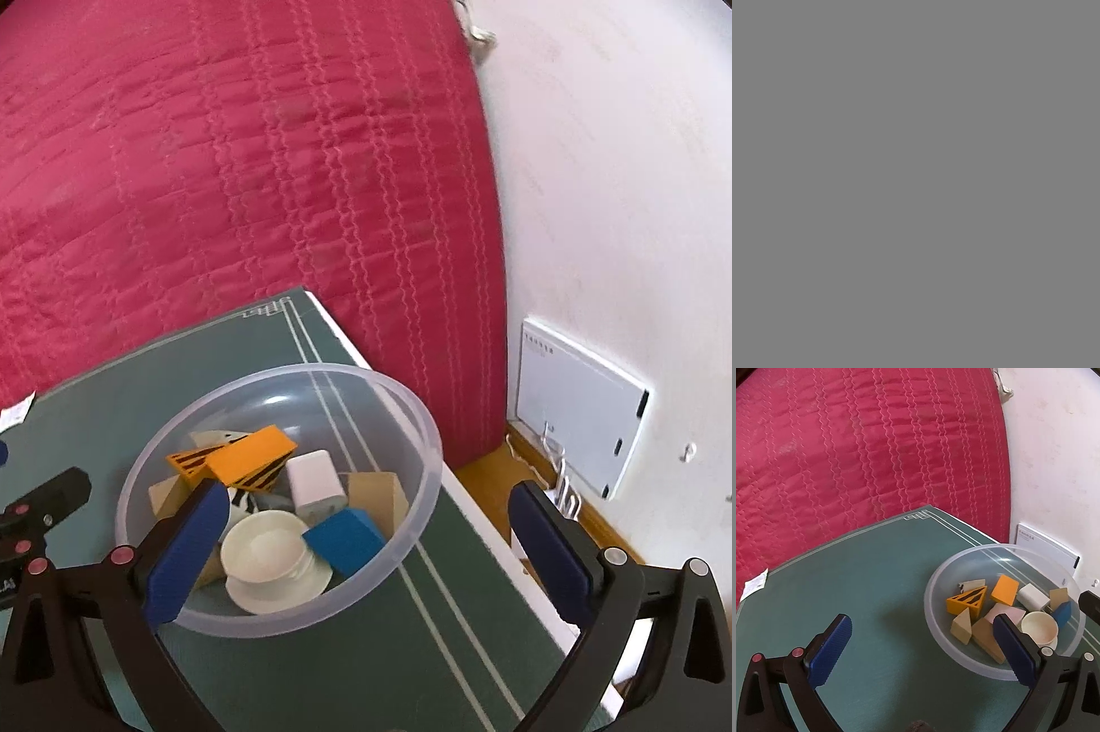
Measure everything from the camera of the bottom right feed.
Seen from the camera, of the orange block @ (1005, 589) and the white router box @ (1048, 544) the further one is the white router box.
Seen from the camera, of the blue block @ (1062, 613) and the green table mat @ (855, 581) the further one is the green table mat.
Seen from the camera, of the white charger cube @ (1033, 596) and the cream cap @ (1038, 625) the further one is the white charger cube.
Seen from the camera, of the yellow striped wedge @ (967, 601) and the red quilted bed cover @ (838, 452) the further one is the red quilted bed cover.
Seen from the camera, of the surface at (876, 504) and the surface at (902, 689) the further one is the surface at (876, 504).
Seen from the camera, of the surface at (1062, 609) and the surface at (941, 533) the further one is the surface at (941, 533).
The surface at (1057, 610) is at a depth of 14.8 cm.
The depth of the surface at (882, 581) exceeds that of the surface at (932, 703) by 17.9 cm.
